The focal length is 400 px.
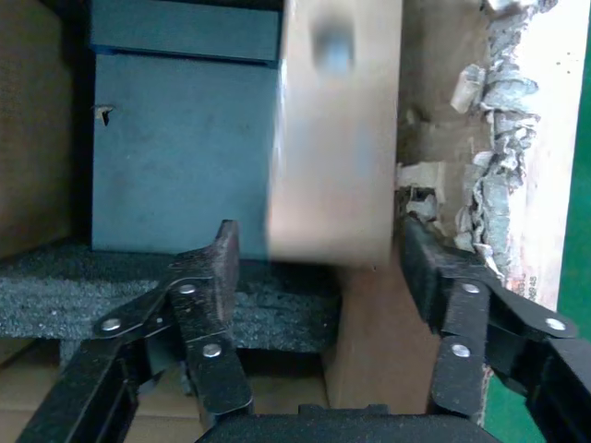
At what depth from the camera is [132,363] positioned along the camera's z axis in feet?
0.323

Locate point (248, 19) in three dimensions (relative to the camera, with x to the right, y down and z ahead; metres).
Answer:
(-0.040, -0.174, 0.348)

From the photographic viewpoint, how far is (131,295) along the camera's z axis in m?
0.289

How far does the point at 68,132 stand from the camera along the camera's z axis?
0.414 metres

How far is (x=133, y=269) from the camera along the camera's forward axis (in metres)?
0.328

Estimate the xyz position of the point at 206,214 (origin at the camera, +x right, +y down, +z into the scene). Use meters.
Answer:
(-0.084, -0.007, 0.383)

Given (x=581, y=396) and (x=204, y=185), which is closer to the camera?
(x=581, y=396)

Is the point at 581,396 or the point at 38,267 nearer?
the point at 581,396

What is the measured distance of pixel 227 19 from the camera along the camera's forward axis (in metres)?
0.347

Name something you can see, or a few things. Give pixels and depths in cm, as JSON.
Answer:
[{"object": "dark block", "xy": [179, 148], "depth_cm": 37.6}]

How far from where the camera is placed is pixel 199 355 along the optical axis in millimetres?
89

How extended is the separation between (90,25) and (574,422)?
404 millimetres

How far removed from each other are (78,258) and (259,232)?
16.0 cm

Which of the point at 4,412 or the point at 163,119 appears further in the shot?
the point at 163,119

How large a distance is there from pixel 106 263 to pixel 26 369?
112 mm

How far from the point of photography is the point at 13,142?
0.335 meters

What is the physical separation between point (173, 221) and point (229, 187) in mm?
62

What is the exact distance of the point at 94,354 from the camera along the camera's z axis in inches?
3.59
